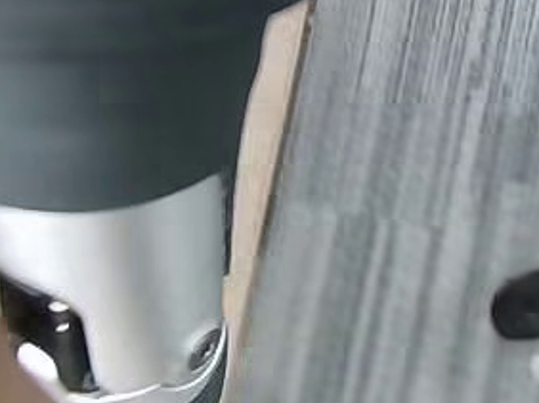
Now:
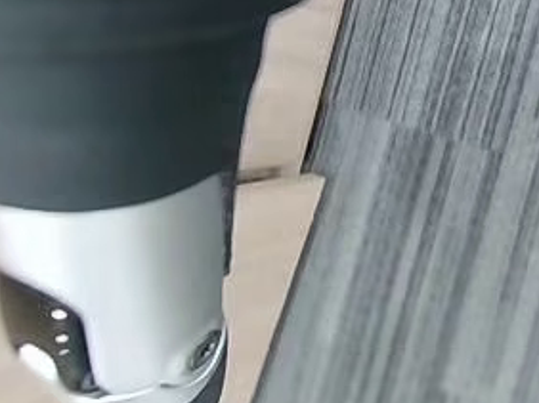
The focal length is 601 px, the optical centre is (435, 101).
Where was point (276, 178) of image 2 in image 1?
hidden
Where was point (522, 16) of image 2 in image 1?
[451, 102]
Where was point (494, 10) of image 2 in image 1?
[424, 99]
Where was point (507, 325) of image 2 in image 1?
[461, 401]
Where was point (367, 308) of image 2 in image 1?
[326, 395]
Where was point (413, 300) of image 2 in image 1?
[369, 383]
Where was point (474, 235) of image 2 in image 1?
[423, 312]
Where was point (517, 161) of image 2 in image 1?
[456, 236]
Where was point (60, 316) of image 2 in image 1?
on the gripper
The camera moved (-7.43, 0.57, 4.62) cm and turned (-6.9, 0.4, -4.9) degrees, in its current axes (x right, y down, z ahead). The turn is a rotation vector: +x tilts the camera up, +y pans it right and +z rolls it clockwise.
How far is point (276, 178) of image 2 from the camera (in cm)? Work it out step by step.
Same point in image 1: hidden, so can't triangulate
Estimated depth ≈ 59.9 cm
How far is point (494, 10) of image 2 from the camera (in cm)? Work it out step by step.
Same point in image 1: (424, 99)
Lens distortion: small
Corrected for the turn = (424, 99) rotated by (6.9, -0.4, 4.9) degrees = (423, 25)
Disparity in x = 423 − 494 = -71 px
Pixels from centre = 423 − 435 = -12 px
Depth = (focal length × move right − pixels from centre × move ahead) ÷ disparity = (601 × (-7.43) − (-12) × 4.62) ÷ (-71) = (-4465.43 − (-55.44)) ÷ (-71) = -4409.99 ÷ (-71) = 62.1 cm
